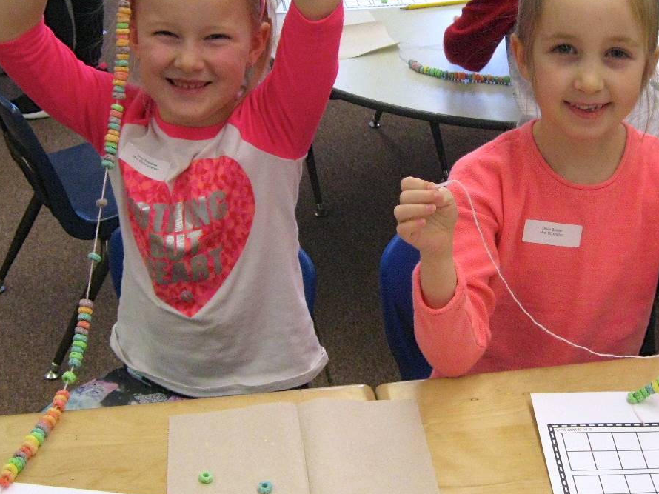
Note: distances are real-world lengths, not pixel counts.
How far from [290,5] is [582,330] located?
585 mm

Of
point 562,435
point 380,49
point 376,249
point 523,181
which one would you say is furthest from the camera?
point 376,249

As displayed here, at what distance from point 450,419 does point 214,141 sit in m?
0.52

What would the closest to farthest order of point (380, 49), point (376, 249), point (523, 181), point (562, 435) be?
point (562, 435) < point (523, 181) < point (380, 49) < point (376, 249)

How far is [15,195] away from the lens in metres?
3.01

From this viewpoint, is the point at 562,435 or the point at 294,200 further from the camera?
the point at 294,200

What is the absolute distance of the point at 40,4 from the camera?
1.23 metres

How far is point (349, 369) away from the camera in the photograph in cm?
226

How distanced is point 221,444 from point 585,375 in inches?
15.7

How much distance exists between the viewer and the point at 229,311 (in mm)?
1364

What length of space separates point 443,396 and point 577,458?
16 centimetres

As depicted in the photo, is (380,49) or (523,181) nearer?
(523,181)

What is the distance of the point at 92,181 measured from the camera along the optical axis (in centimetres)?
220

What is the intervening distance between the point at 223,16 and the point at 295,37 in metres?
0.10

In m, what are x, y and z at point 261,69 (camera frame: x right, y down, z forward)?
(-0.10, -0.25, 1.36)

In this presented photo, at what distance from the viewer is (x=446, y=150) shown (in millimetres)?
3147

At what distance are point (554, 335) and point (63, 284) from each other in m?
1.71

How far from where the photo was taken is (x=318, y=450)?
0.96m

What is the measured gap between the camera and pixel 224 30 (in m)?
1.24

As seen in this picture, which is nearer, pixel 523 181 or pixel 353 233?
pixel 523 181

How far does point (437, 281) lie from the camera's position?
3.40 feet

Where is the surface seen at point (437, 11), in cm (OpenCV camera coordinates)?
(25, -54, 219)

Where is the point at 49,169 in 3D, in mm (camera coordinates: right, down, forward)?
(-533, -151, 1905)
